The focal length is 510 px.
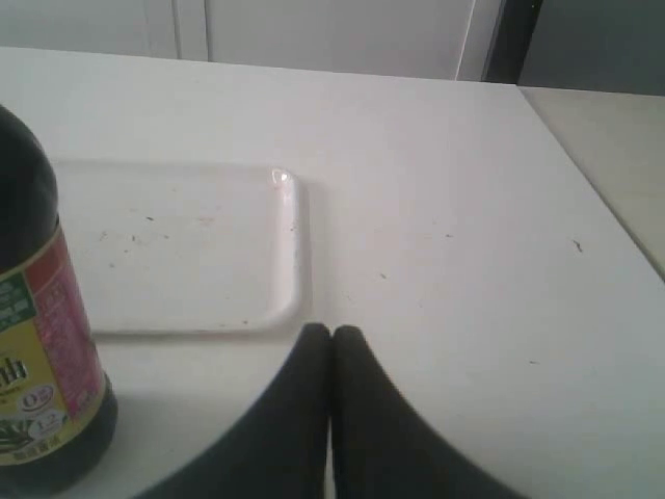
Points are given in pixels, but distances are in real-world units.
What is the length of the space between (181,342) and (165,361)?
15mm

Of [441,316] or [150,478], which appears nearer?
[150,478]

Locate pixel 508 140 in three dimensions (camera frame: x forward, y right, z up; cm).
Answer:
(56.9, 19.6, 9.7)

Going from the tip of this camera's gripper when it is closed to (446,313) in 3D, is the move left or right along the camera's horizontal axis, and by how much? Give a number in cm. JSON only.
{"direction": "right", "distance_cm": 7.8}

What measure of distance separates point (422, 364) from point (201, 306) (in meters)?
0.146

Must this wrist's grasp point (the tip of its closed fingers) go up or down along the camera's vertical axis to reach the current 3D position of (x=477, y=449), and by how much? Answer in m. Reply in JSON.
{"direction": "down", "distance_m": 0.084}

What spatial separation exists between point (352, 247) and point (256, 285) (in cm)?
8.4

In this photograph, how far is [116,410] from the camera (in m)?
0.255

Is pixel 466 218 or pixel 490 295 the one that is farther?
pixel 466 218

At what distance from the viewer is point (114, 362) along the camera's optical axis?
0.296 meters

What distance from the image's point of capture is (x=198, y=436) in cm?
26.4

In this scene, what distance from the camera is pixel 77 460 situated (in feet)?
0.737

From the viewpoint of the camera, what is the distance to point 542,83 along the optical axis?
1047 mm

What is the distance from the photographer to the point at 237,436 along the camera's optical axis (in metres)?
0.072

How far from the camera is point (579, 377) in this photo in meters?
0.314

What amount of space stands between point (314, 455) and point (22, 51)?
764 millimetres

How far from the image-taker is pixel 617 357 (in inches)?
12.95

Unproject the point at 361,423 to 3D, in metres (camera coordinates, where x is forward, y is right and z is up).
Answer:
(0.077, 0.004, -0.029)

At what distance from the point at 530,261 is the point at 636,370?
107 millimetres

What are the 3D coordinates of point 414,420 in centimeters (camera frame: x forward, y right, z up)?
(7.9, 1.3, -2.9)

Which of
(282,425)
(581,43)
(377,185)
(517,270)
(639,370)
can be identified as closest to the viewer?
(282,425)

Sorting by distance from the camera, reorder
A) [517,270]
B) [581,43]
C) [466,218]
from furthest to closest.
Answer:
[581,43]
[466,218]
[517,270]

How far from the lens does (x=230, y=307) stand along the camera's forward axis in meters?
0.336

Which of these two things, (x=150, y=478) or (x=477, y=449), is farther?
(x=477, y=449)

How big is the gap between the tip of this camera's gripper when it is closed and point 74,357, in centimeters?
12.8

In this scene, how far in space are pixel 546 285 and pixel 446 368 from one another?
0.119 meters

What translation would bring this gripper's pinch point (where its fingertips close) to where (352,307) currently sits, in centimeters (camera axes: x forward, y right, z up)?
(22.5, 1.5, -2.1)
